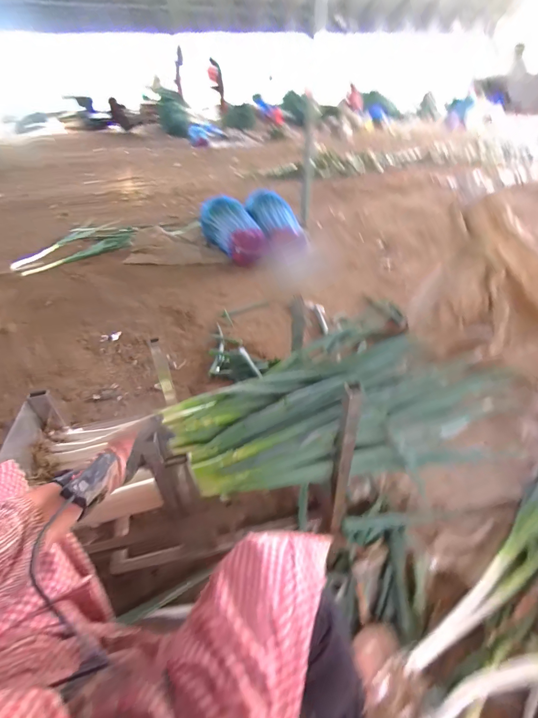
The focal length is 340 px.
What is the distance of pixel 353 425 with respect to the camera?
648 mm

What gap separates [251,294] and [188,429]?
117.8 cm

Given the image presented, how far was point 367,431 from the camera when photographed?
2.191 feet

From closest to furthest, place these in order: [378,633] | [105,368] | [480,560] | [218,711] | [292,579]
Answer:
1. [218,711]
2. [292,579]
3. [378,633]
4. [480,560]
5. [105,368]

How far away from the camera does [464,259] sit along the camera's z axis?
1124 mm

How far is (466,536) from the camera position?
0.780 metres

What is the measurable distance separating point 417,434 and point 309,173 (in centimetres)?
214.3

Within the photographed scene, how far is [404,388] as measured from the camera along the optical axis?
69.0 cm

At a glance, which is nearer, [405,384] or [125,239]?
[405,384]

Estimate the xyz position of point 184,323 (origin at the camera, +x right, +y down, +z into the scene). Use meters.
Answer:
(-0.380, -0.158, 1.514)

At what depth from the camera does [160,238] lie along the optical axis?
2154 mm

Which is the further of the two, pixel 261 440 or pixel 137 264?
pixel 137 264

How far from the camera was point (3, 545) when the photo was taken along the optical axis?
33.2cm

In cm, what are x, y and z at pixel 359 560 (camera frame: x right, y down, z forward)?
(20.2, 44.9, 75.1)

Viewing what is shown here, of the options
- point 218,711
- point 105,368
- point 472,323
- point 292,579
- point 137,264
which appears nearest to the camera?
point 218,711

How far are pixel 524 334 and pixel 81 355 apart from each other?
1679 millimetres

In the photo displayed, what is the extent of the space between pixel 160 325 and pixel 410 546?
1.308 metres

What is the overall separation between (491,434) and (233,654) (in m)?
1.087

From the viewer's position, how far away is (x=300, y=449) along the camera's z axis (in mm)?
650

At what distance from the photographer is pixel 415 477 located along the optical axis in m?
0.879

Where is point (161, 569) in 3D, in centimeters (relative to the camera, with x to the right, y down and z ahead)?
(-24.0, 46.9, 75.3)

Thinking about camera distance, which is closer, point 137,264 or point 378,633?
point 378,633

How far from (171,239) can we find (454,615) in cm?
223.2
